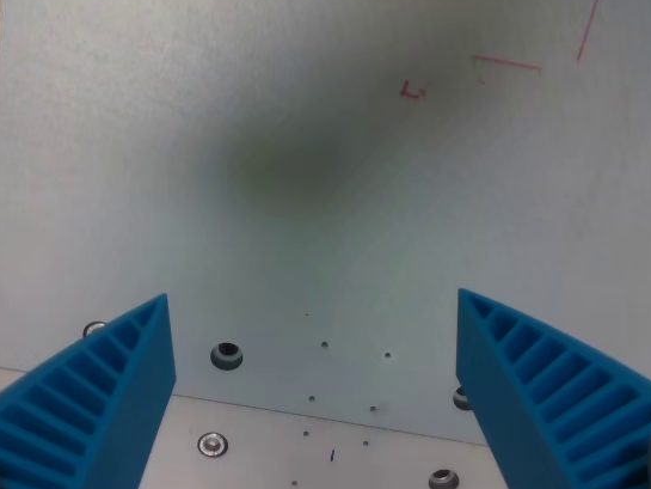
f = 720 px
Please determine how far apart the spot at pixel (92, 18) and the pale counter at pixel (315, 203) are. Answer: about 5.4in
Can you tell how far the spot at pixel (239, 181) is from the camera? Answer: about 14.6in
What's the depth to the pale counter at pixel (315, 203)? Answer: about 14.8in
